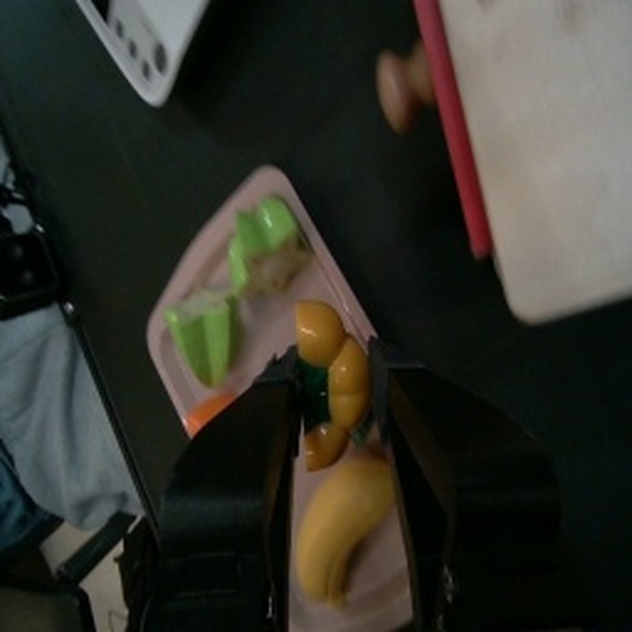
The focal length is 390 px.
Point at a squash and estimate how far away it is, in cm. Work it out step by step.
Location: (339, 507)
Edge pixels: (307, 507), (366, 537)
Apparent size = sqrt((366 - 307)^2 + (537 - 507)^2) = 66 px
Real size ≈ 3.8 cm
Distance from the camera = focal length * real size / apparent size = 390 * 3.8 / 66 = 22.5 cm
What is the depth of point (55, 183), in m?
0.348
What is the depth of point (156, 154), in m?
0.294
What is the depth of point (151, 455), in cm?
32.5
